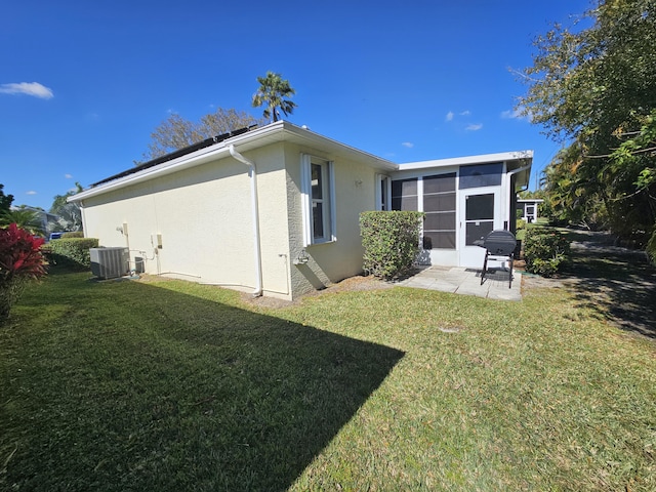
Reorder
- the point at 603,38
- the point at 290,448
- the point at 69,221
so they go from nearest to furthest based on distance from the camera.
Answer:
the point at 290,448 → the point at 603,38 → the point at 69,221

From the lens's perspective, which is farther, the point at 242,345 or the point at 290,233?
the point at 290,233

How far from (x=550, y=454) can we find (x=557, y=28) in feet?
28.5

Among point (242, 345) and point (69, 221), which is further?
point (69, 221)

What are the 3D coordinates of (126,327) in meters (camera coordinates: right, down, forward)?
(-3.12, 1.26, 4.12)

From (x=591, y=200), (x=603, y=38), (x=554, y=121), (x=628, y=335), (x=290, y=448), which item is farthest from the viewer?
(x=591, y=200)

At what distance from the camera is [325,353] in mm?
3193

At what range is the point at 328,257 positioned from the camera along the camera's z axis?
6398 millimetres

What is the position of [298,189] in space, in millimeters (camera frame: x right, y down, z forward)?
(-603, -1174, 5484)

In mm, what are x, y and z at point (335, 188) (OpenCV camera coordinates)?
(187, -1406, 6453)

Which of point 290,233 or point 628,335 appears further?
point 290,233

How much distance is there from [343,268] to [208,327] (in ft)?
12.1

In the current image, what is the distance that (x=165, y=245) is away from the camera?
8.41 m

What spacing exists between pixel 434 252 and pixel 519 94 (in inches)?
193

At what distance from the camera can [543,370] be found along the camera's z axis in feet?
8.94

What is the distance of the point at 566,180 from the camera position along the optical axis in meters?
10.8

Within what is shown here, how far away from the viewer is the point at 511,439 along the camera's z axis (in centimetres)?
188

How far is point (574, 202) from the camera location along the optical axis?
9500 millimetres

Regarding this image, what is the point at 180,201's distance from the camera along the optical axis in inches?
299

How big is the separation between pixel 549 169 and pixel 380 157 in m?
16.1

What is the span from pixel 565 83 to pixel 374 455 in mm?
7195

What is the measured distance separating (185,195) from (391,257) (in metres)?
5.87

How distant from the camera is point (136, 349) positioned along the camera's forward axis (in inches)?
133
